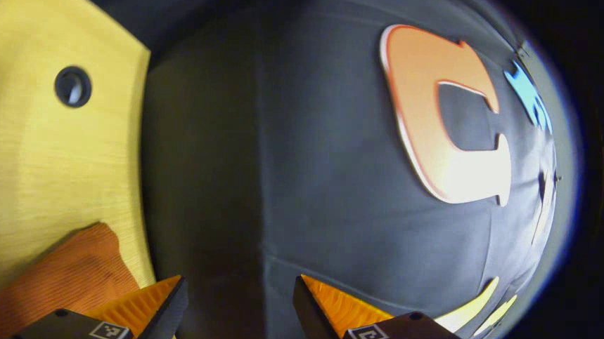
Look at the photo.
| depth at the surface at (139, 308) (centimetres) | 6.7 |
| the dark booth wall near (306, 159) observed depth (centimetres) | 20.2 |
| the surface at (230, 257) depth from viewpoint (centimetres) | 20.3 |
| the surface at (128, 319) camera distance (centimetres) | 5.5 |
